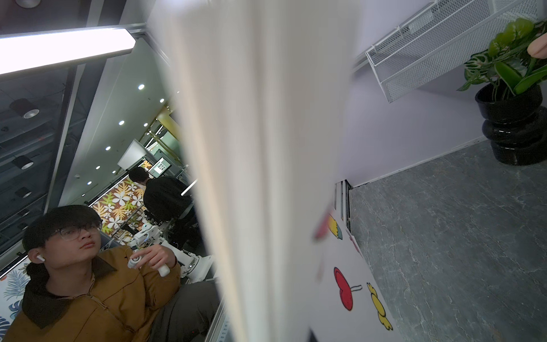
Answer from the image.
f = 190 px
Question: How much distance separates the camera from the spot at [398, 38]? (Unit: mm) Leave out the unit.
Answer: 509

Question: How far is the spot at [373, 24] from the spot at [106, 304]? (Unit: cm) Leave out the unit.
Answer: 134.6

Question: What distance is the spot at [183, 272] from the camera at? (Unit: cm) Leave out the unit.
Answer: 101.0

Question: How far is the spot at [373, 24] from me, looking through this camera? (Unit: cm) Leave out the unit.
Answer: 52.5

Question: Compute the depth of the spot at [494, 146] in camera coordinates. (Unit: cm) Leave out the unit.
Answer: 48.2

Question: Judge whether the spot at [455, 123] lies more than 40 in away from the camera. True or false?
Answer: False.

